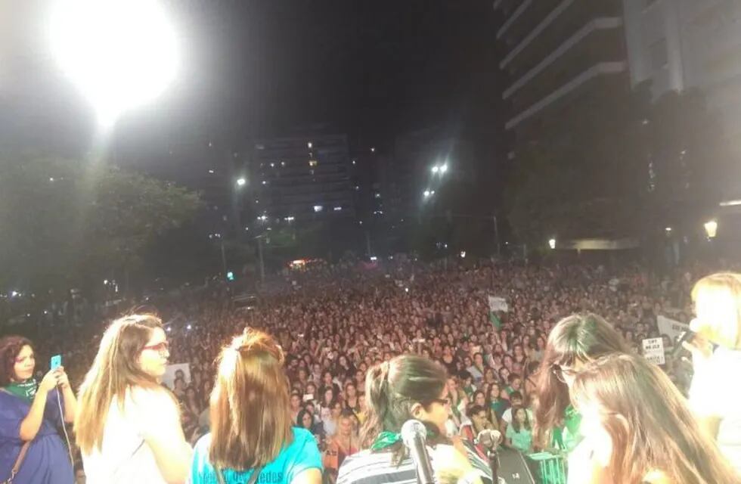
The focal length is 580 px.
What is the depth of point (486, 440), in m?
1.969
